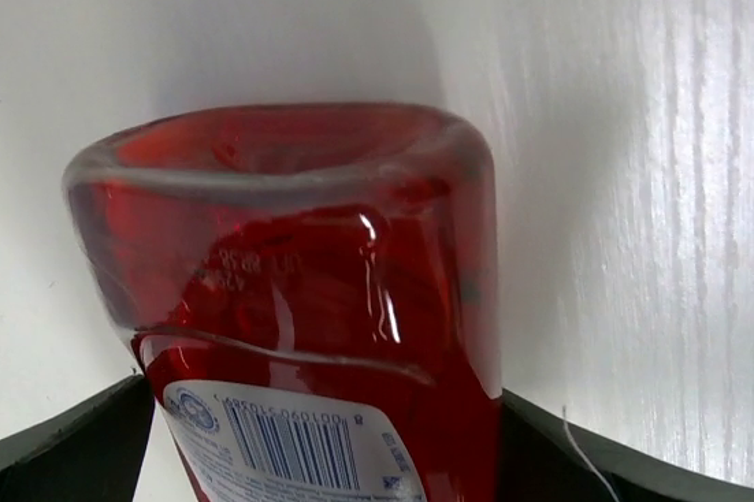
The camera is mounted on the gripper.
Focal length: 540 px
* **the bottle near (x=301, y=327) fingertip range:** 63 mm
